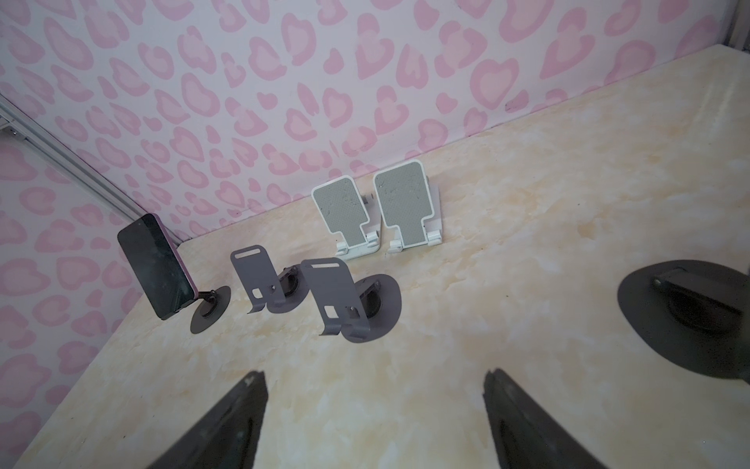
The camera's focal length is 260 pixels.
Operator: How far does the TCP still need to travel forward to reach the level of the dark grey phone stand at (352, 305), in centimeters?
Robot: Approximately 14.1 centimeters.
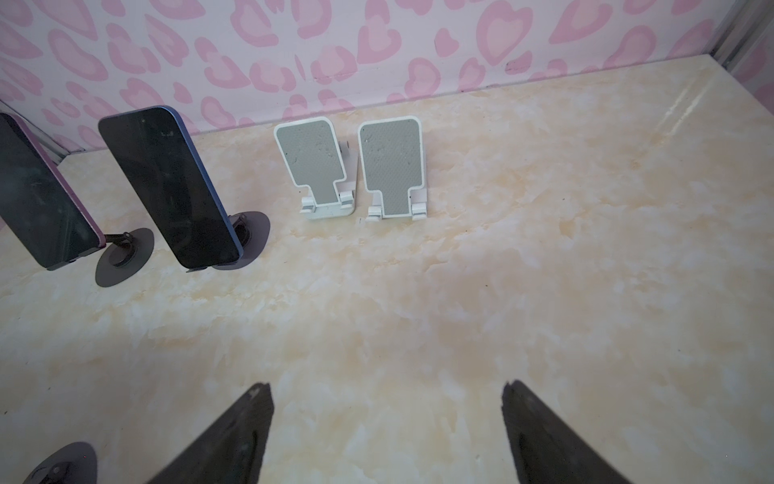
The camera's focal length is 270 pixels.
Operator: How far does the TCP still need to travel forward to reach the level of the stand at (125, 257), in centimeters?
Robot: Approximately 25.9 centimeters.
